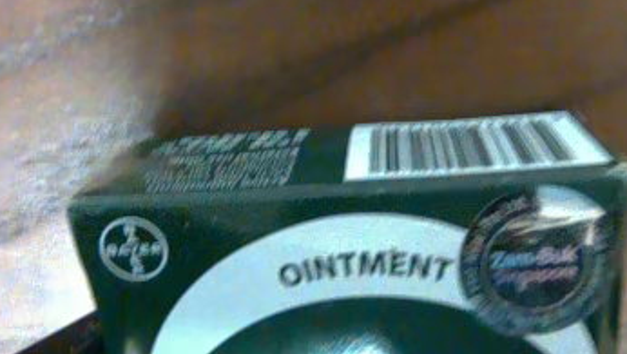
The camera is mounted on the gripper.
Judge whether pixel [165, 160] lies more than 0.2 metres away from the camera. No.
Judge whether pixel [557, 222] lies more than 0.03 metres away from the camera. Yes.
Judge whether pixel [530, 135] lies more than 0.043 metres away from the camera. Yes.
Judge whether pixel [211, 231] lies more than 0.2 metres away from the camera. No.
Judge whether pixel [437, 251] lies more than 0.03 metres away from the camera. Yes.
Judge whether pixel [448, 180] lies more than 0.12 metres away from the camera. No.
